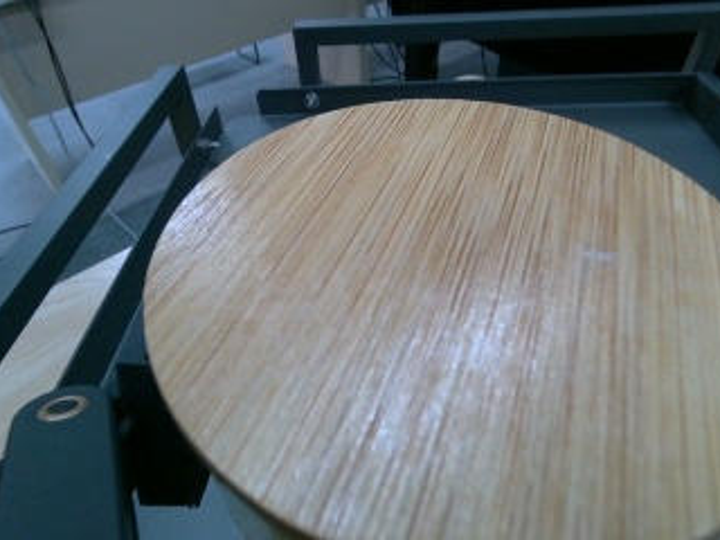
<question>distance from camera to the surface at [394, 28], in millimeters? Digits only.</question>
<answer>275</answer>
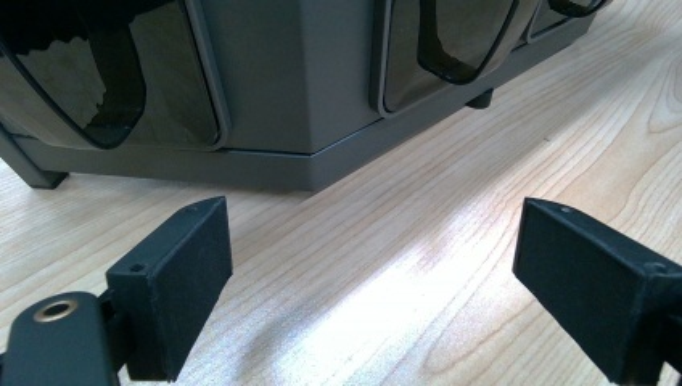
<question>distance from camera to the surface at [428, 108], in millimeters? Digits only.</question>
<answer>161</answer>
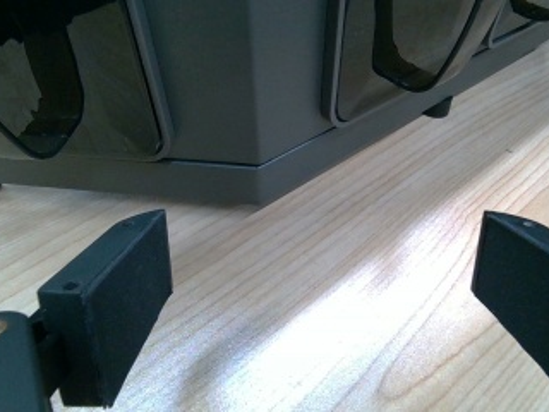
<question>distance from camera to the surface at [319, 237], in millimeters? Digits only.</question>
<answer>139</answer>
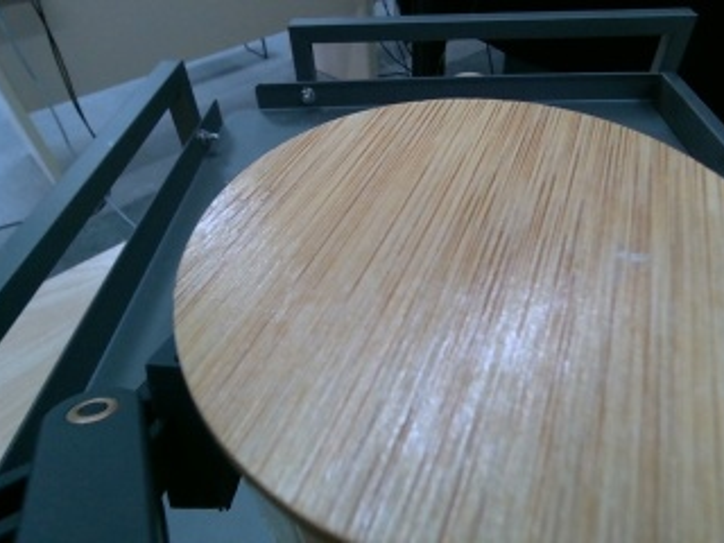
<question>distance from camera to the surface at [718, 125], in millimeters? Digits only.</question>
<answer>244</answer>
